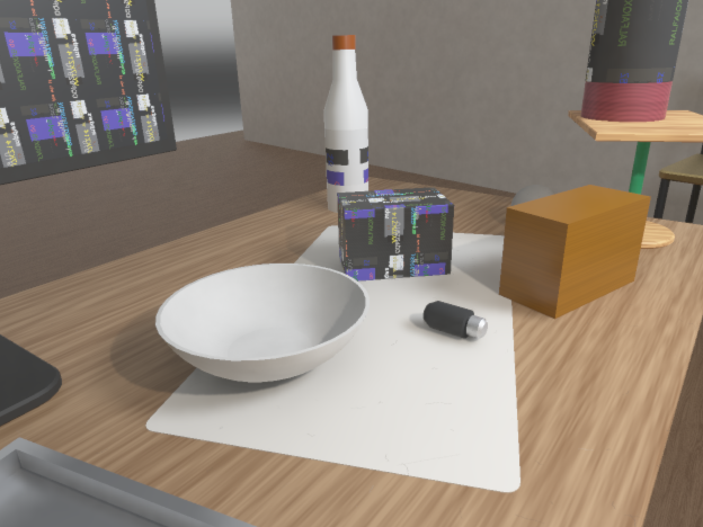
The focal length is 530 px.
The camera is separated from the box at (394, 233) by 50.9 centimeters.
From the camera's viewpoint, the farther of the surface at (650, 241) and the block at (571, 248) is the surface at (650, 241).
From the viewpoint of this photo, the bowl at (264, 320) is 44.1 centimeters away.
In camera coordinates, the plug at (454, 320) has a depth of 40.9 centimeters.
The range from the camera to the surface at (550, 247) is 43.0 centimeters.
By my estimate, the surface at (242, 367) is 32.3 centimeters from the camera.
By my estimate, the surface at (159, 110) is 46.7 centimeters from the camera.
The distance separating the box at (394, 233) and the block at (571, 248) is roughly 16.1 centimeters.
